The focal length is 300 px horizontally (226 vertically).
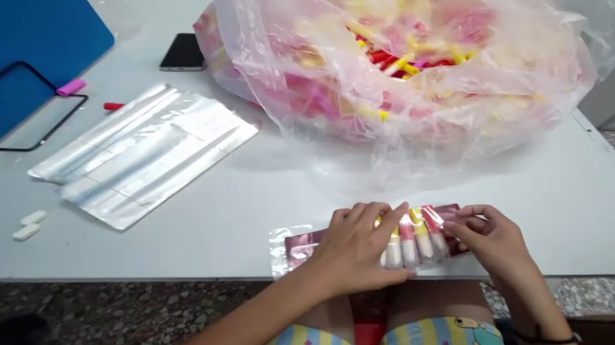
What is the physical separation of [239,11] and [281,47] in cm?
6.6

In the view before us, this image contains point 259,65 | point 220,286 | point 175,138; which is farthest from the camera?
point 220,286

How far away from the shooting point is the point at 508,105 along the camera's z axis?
0.36 meters

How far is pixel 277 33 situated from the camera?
0.34 metres

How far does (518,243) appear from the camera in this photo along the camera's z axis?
0.947 ft

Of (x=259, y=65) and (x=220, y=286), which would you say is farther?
(x=220, y=286)

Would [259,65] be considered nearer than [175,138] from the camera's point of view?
Yes

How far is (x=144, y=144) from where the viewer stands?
43.3 cm

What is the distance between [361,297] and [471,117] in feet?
2.88

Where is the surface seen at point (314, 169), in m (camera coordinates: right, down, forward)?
(0.012, -0.006, 0.433)

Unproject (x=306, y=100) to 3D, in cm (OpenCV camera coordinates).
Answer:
(-0.1, -12.4, 38.1)

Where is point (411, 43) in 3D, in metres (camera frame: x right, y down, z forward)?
(0.165, -0.274, 0.428)

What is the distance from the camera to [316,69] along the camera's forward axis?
0.37 m

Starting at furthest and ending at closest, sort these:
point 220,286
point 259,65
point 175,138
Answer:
point 220,286, point 175,138, point 259,65

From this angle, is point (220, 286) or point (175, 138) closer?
point (175, 138)

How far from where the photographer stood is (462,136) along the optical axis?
0.37 m

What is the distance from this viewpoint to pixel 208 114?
1.546 feet

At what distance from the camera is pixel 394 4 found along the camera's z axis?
0.48 m

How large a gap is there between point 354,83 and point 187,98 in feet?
0.96

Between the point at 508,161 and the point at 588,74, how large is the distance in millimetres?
197

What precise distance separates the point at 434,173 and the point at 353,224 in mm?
146

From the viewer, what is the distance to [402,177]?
39.2 cm

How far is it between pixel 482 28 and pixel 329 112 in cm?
26.3
